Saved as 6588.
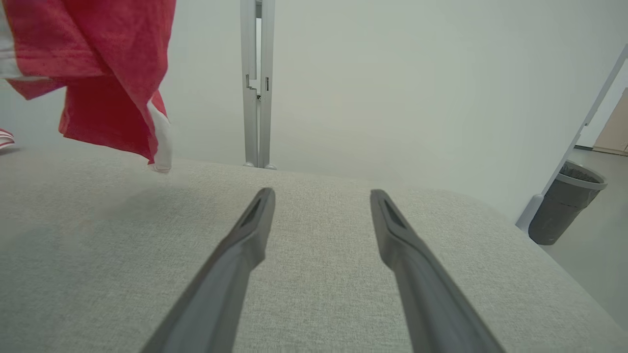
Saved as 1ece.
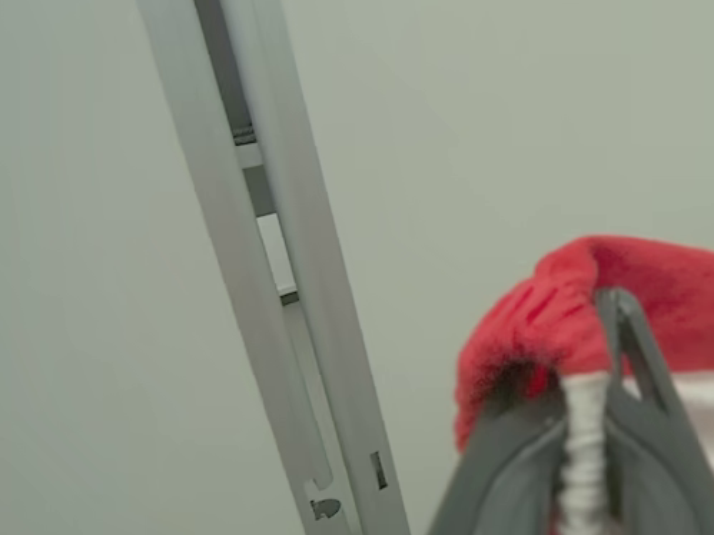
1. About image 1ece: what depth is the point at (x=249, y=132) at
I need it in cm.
51.7 centimeters.
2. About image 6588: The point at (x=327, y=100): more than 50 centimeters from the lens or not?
Yep.
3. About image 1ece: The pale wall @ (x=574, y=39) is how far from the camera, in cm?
58.0 centimeters.
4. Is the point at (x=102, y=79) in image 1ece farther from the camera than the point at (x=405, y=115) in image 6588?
Nope.
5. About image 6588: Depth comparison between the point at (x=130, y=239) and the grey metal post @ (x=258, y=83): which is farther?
The grey metal post @ (x=258, y=83).
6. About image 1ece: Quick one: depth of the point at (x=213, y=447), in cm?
54.2 centimeters.
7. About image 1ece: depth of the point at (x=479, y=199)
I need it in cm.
58.1 centimeters.
